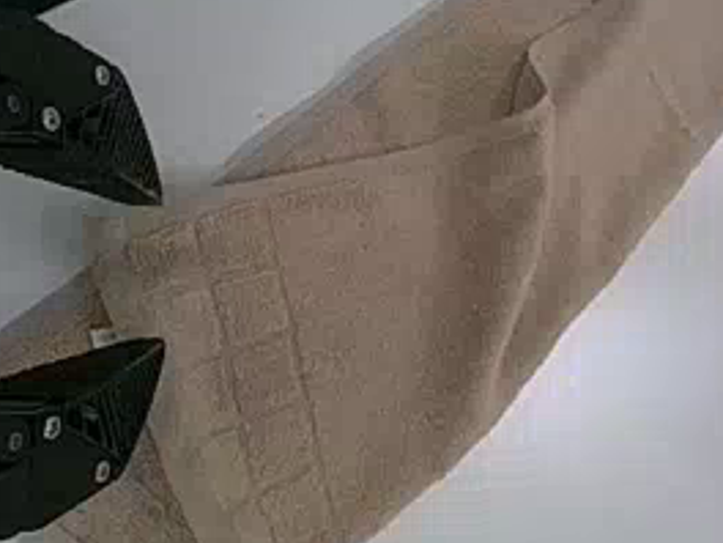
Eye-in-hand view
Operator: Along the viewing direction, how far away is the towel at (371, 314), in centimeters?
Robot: The depth is 27.7cm.
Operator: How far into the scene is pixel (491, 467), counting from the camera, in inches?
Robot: Around 12.8in.
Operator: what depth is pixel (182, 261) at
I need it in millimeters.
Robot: That's 233mm.
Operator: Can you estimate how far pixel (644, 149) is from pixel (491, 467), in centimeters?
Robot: They're about 22.2cm apart.
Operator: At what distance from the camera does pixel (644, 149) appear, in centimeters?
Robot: 37.6cm, roughly.
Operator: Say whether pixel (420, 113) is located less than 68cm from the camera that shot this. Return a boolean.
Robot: True
